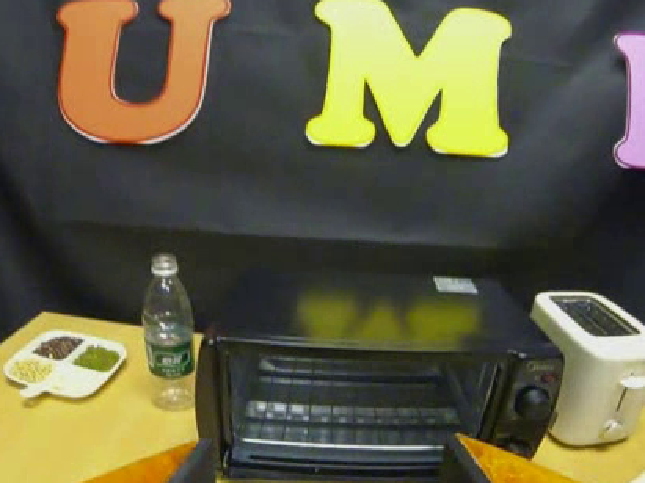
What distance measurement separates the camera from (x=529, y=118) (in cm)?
76.4

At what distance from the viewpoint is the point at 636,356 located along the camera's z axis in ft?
1.436

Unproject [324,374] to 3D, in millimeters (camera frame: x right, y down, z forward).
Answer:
(1, 180, 581)

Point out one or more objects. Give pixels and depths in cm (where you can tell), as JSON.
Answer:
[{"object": "divided snack dish", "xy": [65, 363], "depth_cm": 57.8}, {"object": "white toaster", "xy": [600, 366], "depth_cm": 44.6}, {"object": "black electric oven", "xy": [371, 374]}, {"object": "water bottle", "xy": [168, 331]}]

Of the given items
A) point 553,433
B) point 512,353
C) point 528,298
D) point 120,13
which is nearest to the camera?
point 512,353

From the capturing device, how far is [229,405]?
416 mm

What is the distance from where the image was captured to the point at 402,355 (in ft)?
1.264

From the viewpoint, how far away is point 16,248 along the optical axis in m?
0.786

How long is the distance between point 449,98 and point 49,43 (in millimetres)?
674

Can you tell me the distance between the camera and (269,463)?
1.407 feet

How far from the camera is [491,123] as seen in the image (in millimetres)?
762

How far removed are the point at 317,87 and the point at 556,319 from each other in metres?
0.513

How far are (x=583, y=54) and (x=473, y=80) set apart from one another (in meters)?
0.228

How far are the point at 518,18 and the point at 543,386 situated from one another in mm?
680

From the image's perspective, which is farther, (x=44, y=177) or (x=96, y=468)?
(x=44, y=177)

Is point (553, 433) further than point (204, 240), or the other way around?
point (204, 240)

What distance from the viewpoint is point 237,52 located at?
0.722 meters

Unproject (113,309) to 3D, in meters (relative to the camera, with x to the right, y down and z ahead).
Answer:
(-0.363, 0.135, 0.811)
